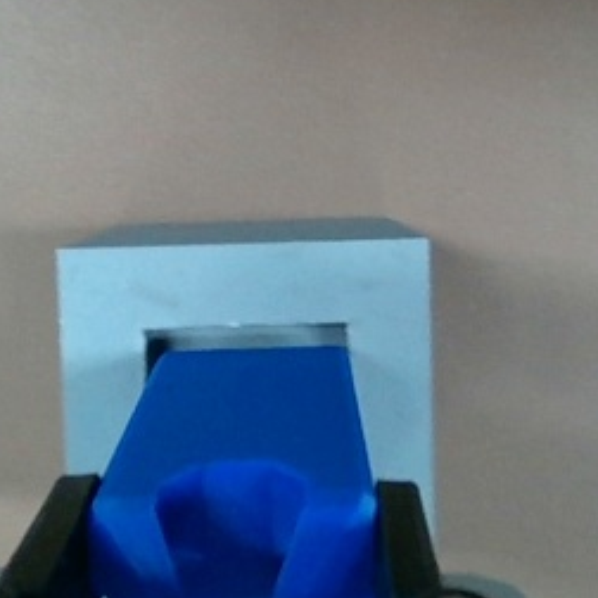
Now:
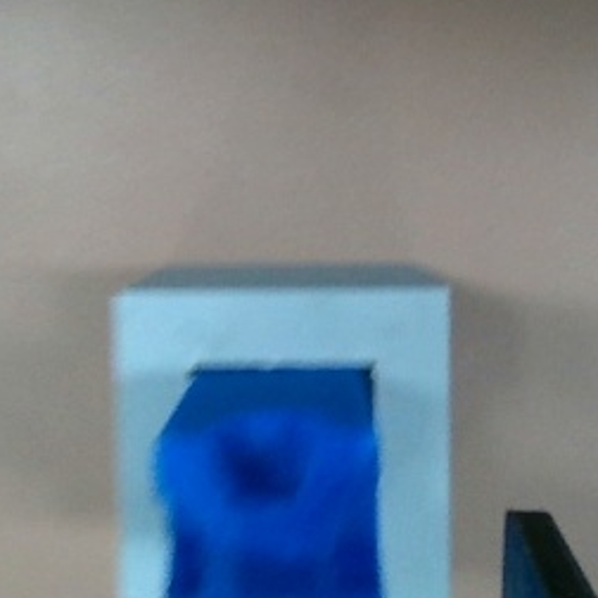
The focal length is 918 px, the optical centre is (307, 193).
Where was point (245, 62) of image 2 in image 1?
[204, 0]
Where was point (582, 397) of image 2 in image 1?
[559, 367]
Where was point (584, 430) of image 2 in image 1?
[561, 402]
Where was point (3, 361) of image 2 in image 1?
out of view
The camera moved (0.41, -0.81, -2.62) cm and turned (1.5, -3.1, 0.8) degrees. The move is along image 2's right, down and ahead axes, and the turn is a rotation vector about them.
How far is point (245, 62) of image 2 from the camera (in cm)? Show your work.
In image 1: (204, 0)
Lens distortion: small
With the camera's turn undone = (204, 0) rotated by (-1.5, 3.1, -0.8) degrees = (252, 27)
Parallax in y = 27 - 62 = -35 px
Pixels from centre = 27 - 193 = -166 px
Depth = (focal length * move down - pixels from centre * move ahead) / parallax = (918 * (-0.81) - (-166) * (-2.62)) / (-35) = (-743.58 - 434.92) / (-35) = -1178.5 / (-35) = 33.7 cm
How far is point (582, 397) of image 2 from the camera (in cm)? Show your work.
In image 1: (559, 367)
Lens distortion: small
With the camera's turn undone = (559, 367) rotated by (-1.5, 3.1, -0.8) degrees = (617, 391)
Parallax in x = 617 - 582 = 35 px
Pixels from centre = 617 - 307 = 310 px
Depth = (focal length * move right - pixels from centre * move ahead) / parallax = (918 * 0.41 - 310 * (-2.62)) / 35 = (376.38 - (-812.2)) / 35 = 1188.58 / 35 = 34.0 cm
